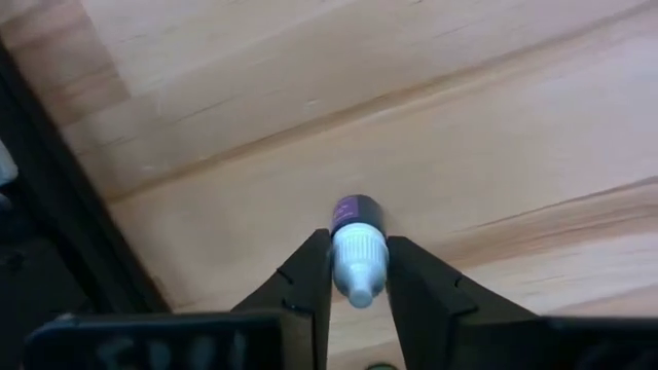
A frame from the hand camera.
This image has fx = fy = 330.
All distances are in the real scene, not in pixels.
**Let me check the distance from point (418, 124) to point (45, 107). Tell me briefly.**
roughly 13.8 centimetres

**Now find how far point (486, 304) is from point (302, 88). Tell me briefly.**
Roughly 8.5 centimetres in a straight line.

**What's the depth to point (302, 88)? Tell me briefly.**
Depth: 11.3 centimetres.

